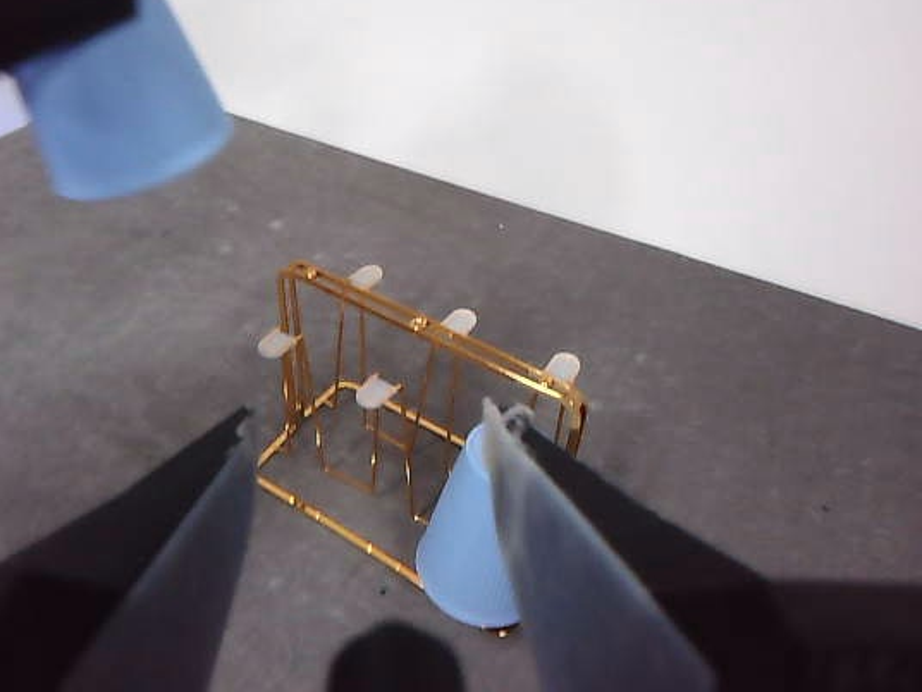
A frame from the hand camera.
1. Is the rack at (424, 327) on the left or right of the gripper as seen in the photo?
The rack at (424, 327) is positioned to the gripper's right.
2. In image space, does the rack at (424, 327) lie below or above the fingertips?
The rack at (424, 327) appears above the fingertips in the camera image.
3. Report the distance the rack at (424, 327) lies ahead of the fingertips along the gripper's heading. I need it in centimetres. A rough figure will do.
To be level with the rack at (424, 327), the gripper must still advance 33 centimetres.
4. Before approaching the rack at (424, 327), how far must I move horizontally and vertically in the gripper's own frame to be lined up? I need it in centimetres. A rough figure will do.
The alignment correction needed for the rack at (424, 327) in the gripper's own frame is 3 centimetres right and 14 centimetres down.
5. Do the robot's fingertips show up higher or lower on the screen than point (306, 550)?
The robot's fingertips are higher in the photo.
